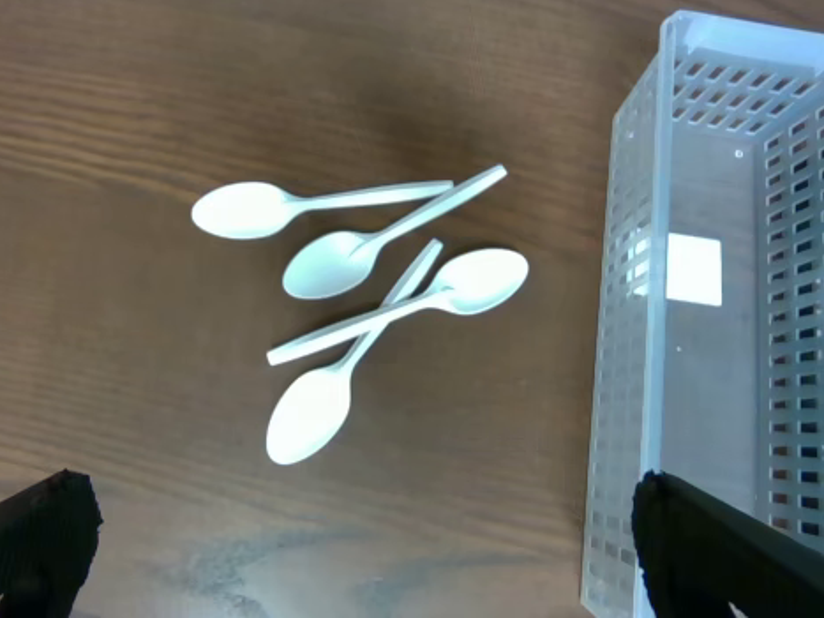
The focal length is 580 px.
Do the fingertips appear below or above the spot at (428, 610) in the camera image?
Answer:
Above.
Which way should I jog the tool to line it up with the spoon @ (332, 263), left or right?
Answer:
Left.
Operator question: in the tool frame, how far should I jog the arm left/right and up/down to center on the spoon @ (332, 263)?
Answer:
1.5 cm to the left / 6.4 cm down.
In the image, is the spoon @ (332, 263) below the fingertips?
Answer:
No.
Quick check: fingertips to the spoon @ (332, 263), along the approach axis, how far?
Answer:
About 25.8 cm.
